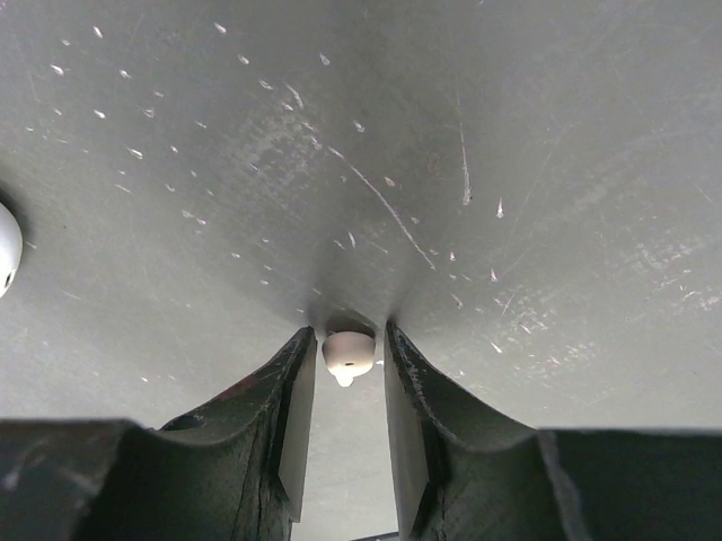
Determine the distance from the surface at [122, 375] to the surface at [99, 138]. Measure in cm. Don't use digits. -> Thirteen centimetres
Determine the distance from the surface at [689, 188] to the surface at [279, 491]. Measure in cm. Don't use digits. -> Eleven centimetres
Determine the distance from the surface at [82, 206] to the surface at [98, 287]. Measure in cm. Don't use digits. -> Four centimetres
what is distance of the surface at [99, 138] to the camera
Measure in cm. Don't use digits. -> Eleven centimetres
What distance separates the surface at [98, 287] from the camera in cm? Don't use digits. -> Sixteen centimetres
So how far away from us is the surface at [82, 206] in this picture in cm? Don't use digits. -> Thirteen centimetres
